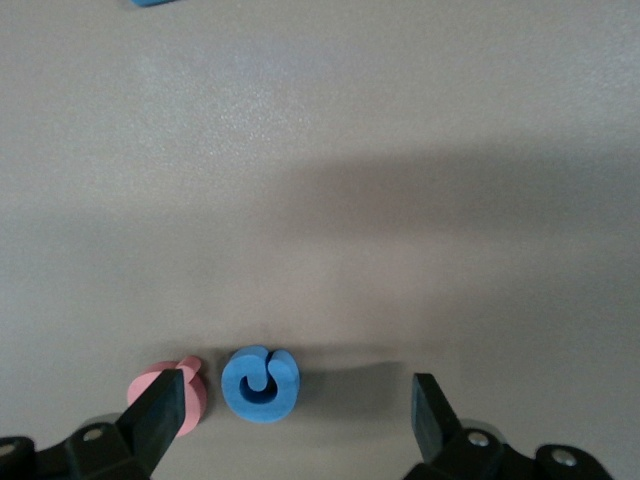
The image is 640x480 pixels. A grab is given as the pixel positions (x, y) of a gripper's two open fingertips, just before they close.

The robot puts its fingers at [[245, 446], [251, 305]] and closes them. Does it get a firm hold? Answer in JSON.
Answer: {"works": true}

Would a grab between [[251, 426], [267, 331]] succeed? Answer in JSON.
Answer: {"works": true}

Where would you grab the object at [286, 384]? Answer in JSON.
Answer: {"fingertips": [[246, 447], [278, 306]]}

